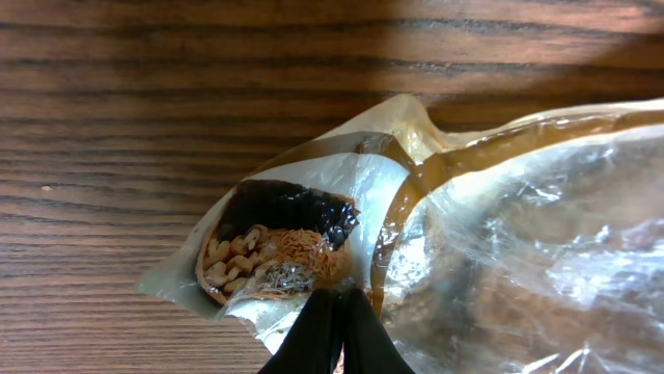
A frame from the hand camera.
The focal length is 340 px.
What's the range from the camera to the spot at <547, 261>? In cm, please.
8.2

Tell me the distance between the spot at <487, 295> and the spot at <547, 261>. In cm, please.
1.7

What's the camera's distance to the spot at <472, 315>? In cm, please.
9.1

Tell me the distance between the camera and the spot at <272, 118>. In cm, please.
6.8

